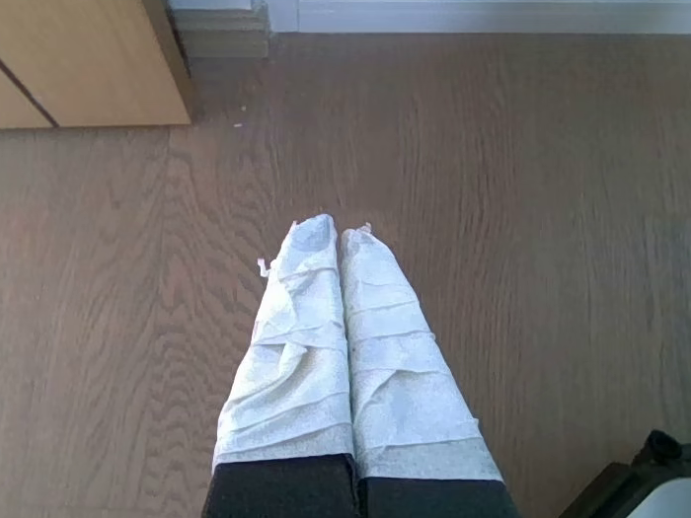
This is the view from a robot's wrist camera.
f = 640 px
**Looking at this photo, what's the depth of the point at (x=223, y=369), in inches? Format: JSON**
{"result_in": 26.3}

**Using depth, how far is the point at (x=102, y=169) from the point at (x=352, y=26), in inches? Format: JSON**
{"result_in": 13.2}

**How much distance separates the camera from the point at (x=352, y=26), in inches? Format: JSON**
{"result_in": 30.0}

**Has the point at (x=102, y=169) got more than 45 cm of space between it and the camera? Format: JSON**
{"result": true}

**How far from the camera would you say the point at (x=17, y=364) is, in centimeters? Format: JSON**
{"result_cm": 65.5}

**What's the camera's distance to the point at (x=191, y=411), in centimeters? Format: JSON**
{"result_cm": 65.9}

